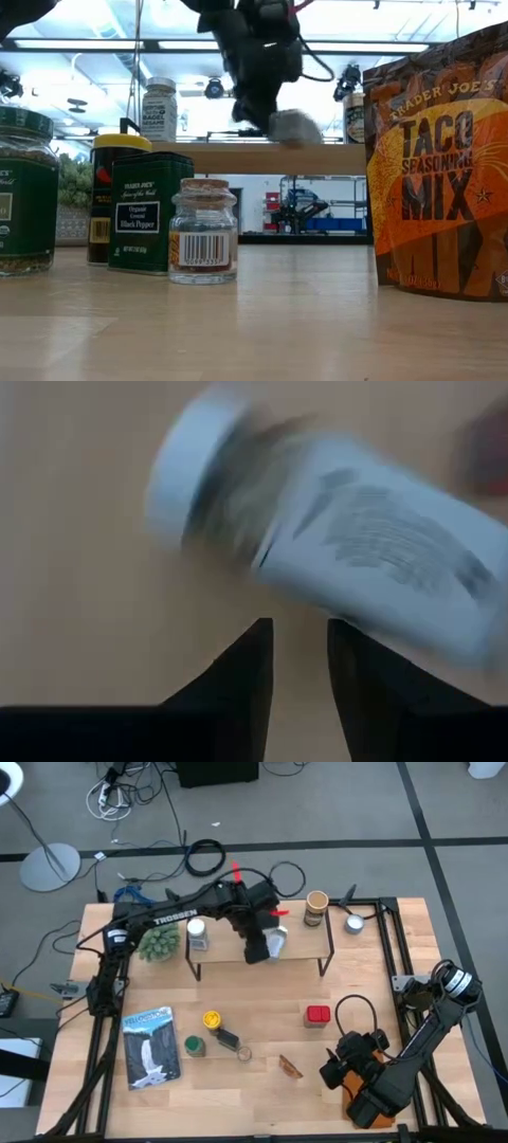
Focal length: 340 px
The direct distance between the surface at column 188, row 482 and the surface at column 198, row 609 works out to 14 centimetres.
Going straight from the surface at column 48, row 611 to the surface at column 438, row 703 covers 26 centimetres.
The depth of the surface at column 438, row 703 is 6 centimetres.
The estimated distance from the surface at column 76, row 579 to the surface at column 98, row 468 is 8 centimetres.
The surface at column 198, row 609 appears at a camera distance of 25 centimetres.
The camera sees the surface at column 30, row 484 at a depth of 26 centimetres.
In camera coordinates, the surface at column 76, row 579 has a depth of 25 centimetres.
